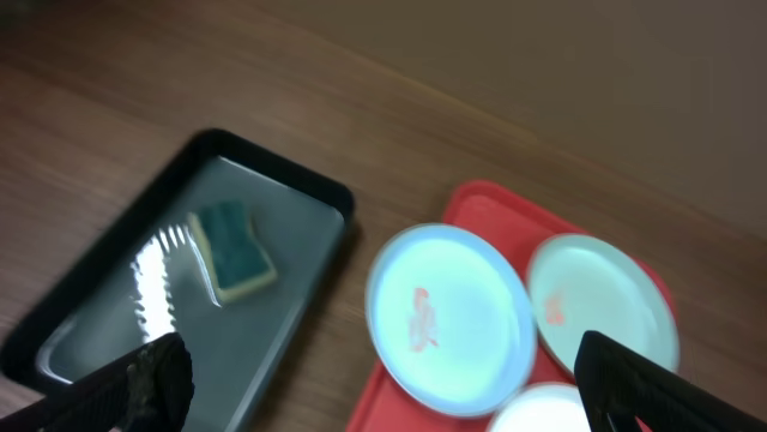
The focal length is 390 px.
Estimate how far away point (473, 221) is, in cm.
47.7
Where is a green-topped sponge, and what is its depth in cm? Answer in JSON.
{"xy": [241, 270], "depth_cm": 35.2}
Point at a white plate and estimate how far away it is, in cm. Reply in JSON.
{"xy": [451, 323], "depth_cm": 39.1}
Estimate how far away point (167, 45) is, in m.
0.509
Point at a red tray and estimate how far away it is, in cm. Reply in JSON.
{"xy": [485, 210], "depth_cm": 48.9}
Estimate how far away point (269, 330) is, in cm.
35.7
